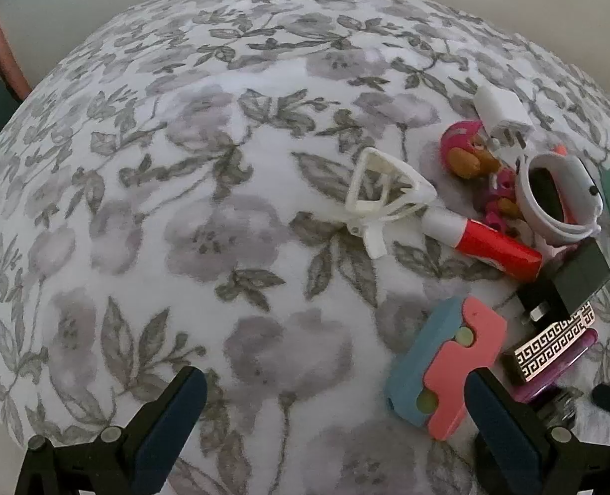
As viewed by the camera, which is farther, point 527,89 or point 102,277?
point 527,89

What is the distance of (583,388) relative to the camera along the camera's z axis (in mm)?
120

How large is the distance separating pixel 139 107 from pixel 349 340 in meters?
0.27

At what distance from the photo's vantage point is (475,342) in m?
0.12

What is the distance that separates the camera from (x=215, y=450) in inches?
4.97

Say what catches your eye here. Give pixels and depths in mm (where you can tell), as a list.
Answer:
- red-and-white marker [479, 242]: 146 mm
- pink-and-blue block [445, 369]: 121 mm
- white charger [502, 108]: 184 mm
- white ring [557, 200]
- small pink doll [472, 155]: 160 mm

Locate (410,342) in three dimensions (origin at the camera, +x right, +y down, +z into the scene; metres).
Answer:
(0.054, 0.048, 0.145)

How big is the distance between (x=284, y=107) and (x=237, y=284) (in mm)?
139

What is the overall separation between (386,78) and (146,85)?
9.35 inches

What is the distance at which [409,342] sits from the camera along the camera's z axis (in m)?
0.14

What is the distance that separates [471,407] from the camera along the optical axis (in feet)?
0.29

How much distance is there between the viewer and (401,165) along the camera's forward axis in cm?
13.1

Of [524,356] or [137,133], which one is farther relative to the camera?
[137,133]

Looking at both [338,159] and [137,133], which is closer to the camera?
[338,159]

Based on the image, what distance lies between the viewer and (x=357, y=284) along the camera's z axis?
15.9 cm

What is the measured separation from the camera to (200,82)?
0.24m

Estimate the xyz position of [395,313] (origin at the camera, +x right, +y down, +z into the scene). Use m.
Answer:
(0.047, 0.034, 0.151)

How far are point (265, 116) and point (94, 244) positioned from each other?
155mm
